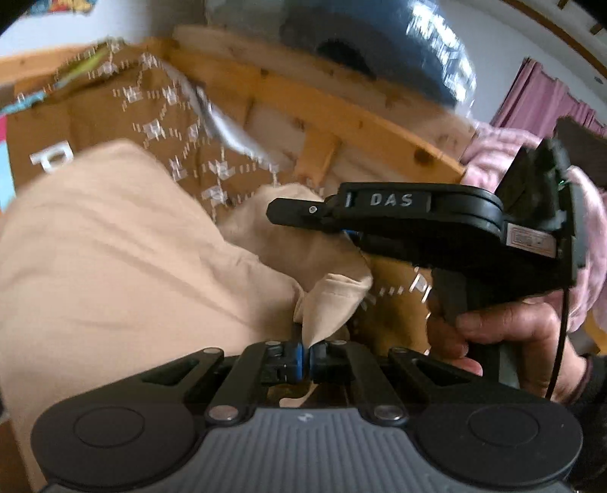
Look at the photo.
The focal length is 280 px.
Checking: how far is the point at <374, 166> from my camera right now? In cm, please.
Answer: 40.1
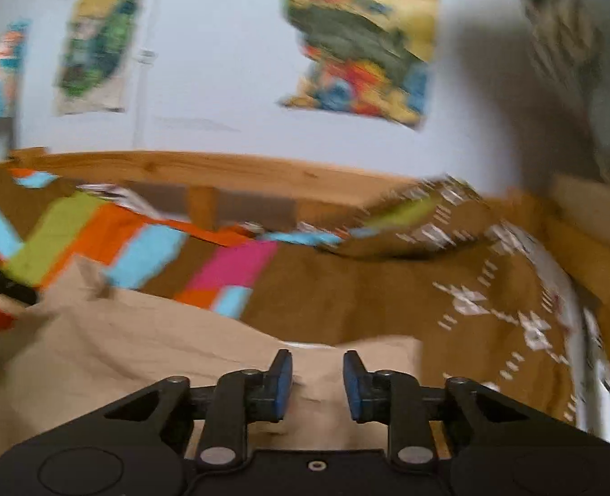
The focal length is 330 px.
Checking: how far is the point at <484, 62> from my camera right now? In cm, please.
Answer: 44.6
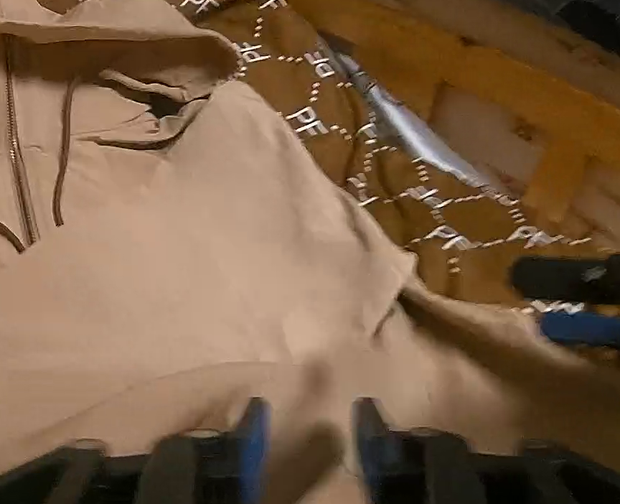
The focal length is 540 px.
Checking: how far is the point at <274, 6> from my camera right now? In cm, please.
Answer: 52.6
